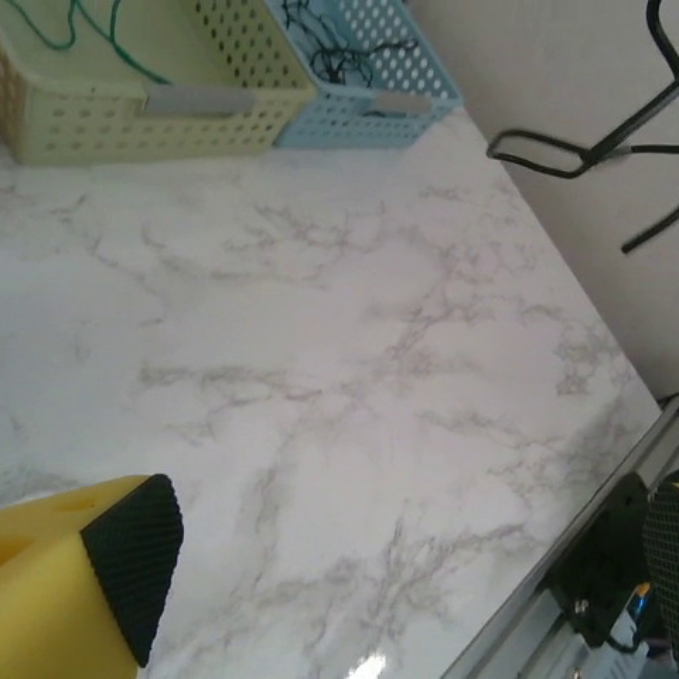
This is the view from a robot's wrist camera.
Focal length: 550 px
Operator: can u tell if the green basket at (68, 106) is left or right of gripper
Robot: left
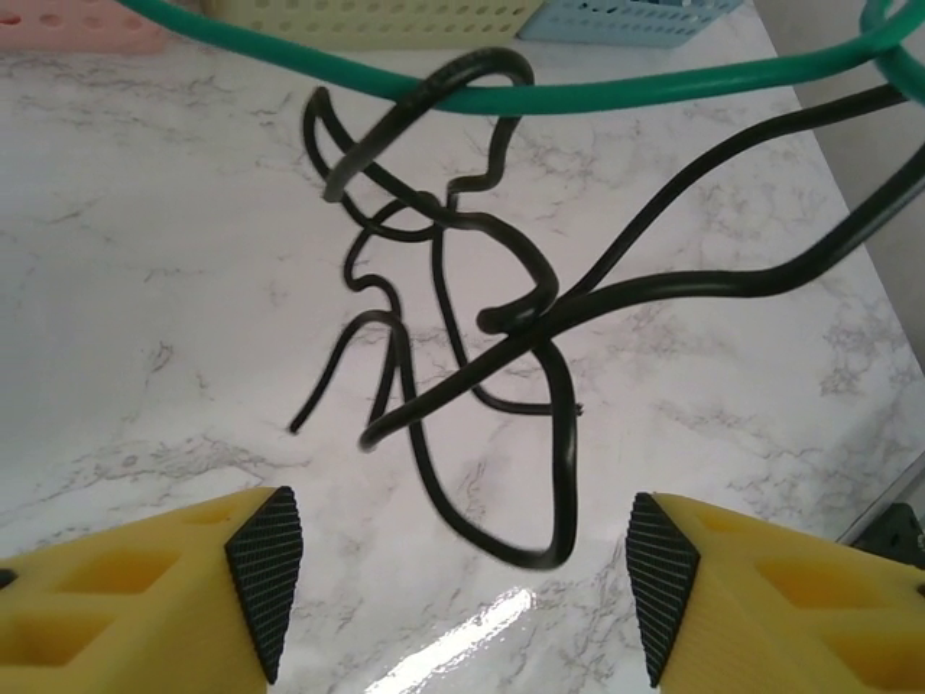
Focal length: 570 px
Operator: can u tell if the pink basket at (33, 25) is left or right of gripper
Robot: left
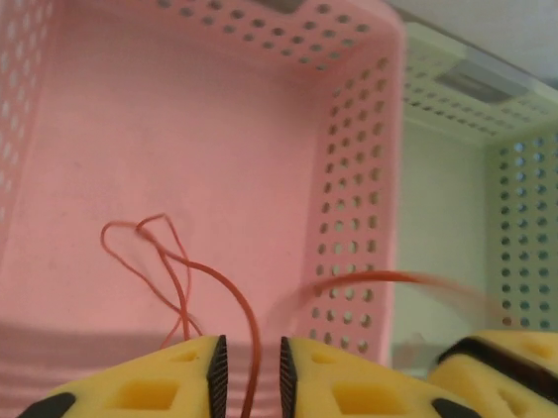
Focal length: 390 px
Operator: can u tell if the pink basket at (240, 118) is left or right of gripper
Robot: left
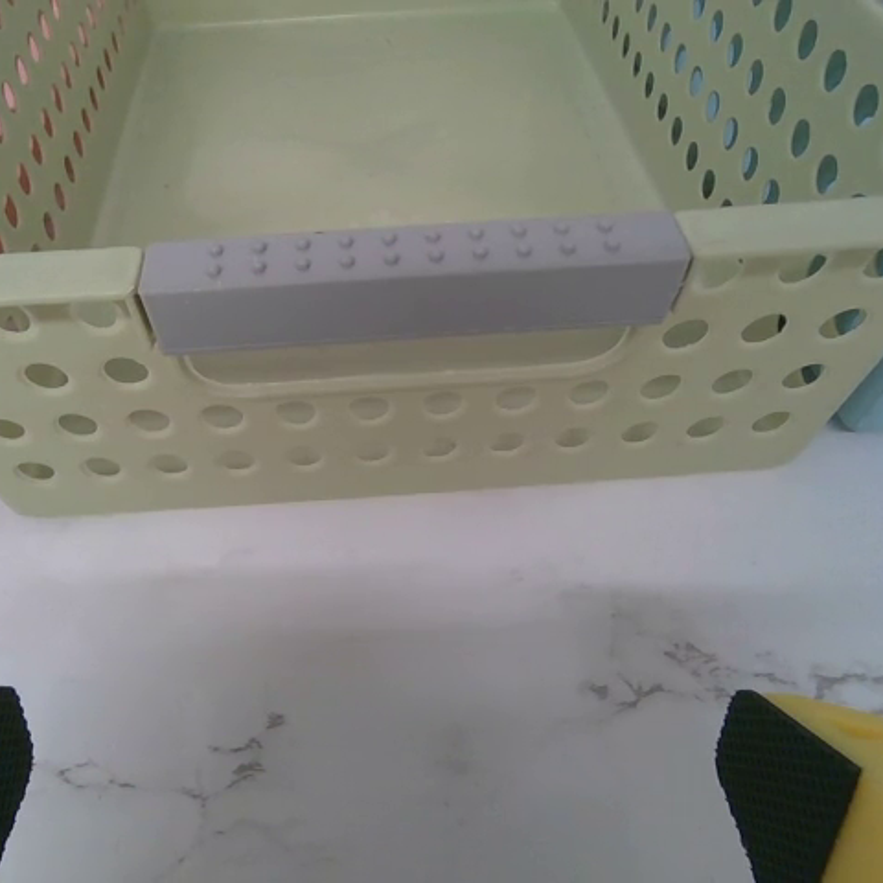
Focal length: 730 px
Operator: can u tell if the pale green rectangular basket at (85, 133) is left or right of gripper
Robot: left
